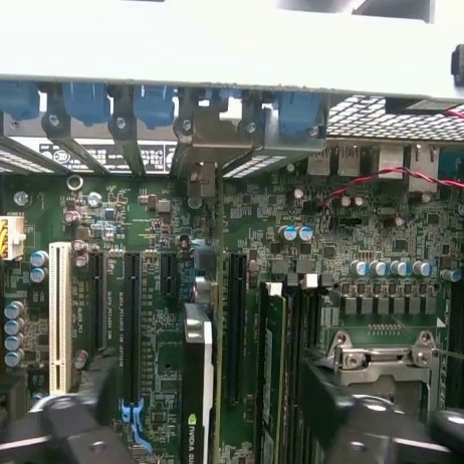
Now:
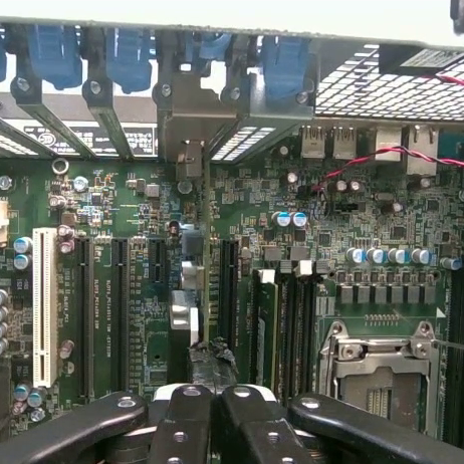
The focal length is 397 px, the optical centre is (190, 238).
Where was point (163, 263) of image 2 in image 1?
[174, 276]
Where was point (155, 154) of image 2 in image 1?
[166, 170]
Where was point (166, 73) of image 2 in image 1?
[186, 107]
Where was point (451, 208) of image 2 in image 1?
[451, 222]
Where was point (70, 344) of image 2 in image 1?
[84, 355]
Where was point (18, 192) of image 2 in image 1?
[34, 207]
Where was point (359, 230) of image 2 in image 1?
[362, 243]
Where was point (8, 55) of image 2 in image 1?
[41, 94]
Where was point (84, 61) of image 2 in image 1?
[111, 99]
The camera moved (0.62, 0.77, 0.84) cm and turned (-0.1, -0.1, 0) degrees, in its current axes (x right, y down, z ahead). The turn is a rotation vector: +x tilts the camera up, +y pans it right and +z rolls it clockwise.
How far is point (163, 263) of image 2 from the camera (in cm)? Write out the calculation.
Match in image 1: (174, 276)
Lens distortion: small
Corrected for the turn = (174, 276) rotated by (0.1, 0.1, 0) degrees = (175, 275)
Parallax in x = 175 - 163 = 12 px
Pixels from centre = 175 - 190 = -15 px
Depth = (focal length * move right - pixels from centre * move ahead) / parallax = (397 * 0.62 - (-15) * 0.84) / 12 = (246.14 - (-12.6)) / 12 = 258.74 / 12 = 21.6 cm
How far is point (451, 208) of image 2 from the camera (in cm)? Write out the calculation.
Match in image 1: (451, 222)
Lens distortion: small
Corrected for the turn = (451, 222) rotated by (0.1, 0.1, 0) degrees = (452, 221)
Parallax in y = 221 - 208 = 13 px
Pixels from centre = 221 - 238 = -17 px
Depth = (focal length * move down - pixels from centre * move ahead) / parallax = (397 * 0.77 - (-17) * 0.84) / 13 = (305.69 - (-14.28)) / 13 = 319.97 / 13 = 24.6 cm
